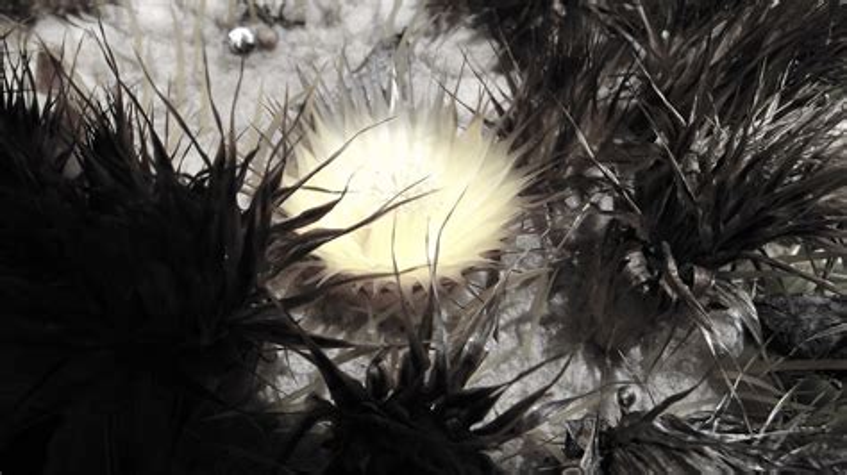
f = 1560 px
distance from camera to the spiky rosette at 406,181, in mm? About 532 millimetres from the camera.
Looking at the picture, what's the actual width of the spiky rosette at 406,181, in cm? 7.5 centimetres
